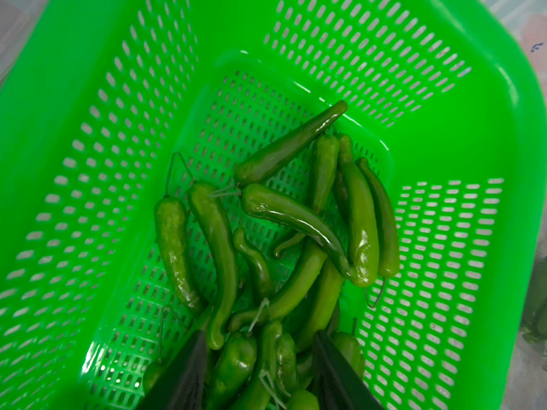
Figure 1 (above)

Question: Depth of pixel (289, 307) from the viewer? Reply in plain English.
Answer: Pixel (289, 307) lies at roughly 15.8 cm from the camera.

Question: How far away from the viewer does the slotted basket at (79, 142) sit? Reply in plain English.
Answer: From the viewpoint of this photo, the slotted basket at (79, 142) is 9.2 cm away.

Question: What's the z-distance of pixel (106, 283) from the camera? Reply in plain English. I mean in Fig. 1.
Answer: The camera's distance to pixel (106, 283) comes out to 14.6 cm.

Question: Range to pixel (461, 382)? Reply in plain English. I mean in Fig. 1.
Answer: Along the camera's viewing axis, pixel (461, 382) is 14.7 cm out.

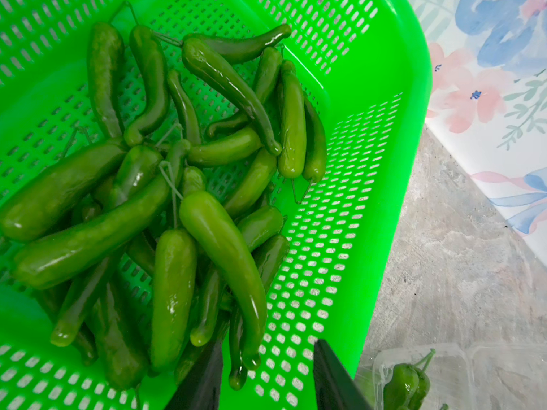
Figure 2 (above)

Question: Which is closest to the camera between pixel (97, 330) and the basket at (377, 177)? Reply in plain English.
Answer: Of pixel (97, 330) and the basket at (377, 177), nearest the camera position is pixel (97, 330).

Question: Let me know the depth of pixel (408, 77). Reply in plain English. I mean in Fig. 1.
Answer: The camera sees pixel (408, 77) at a depth of 18.0 cm.

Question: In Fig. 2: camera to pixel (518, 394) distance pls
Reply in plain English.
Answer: Seen from the camera, pixel (518, 394) lies at a depth of 35.6 cm.

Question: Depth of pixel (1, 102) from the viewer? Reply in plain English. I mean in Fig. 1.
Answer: Relative to the camera, pixel (1, 102) sits at a depth of 6.8 cm.

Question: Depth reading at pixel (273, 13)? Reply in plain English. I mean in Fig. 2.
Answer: The camera depth at pixel (273, 13) is 24.6 cm.

